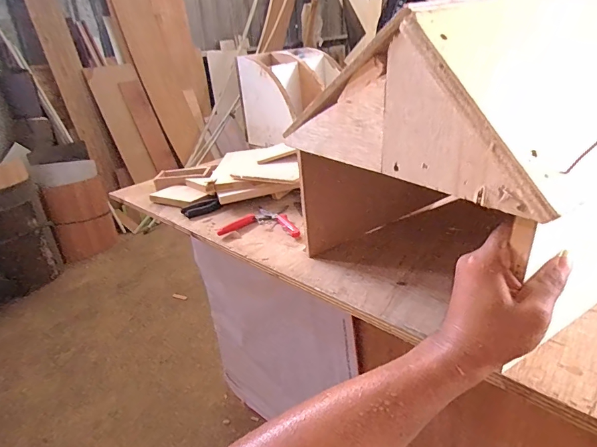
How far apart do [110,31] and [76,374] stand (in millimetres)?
2014

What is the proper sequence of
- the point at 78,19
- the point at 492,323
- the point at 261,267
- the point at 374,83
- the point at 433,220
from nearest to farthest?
the point at 492,323, the point at 374,83, the point at 261,267, the point at 433,220, the point at 78,19

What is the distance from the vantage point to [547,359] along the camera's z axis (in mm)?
390

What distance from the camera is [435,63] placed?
0.305m

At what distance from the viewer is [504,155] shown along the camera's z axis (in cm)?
28.9

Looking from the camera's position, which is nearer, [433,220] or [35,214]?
[433,220]

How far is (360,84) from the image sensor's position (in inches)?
15.06

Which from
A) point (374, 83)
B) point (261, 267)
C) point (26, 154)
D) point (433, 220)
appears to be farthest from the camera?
point (26, 154)

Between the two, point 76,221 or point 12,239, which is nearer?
point 12,239

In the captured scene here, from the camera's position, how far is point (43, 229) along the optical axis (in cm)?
189.4

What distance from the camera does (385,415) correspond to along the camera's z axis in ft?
1.034

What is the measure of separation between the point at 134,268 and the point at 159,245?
0.204 meters

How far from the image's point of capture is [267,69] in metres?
1.083

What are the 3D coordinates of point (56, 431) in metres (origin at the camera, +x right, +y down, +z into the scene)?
(-0.759, 0.655, 1.106)

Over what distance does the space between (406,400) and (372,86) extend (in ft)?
0.926

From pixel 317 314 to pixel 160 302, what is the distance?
1.131 m

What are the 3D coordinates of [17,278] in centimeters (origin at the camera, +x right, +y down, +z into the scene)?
(-154.8, 30.3, 192.0)

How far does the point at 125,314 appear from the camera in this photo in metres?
1.587

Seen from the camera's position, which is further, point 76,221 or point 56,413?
point 76,221

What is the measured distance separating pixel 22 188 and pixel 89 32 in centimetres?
100.5

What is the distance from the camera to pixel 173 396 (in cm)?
121.4

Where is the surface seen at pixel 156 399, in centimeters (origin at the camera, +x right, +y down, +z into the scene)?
(-47.2, 58.5, 120.1)

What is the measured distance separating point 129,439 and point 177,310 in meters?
0.612
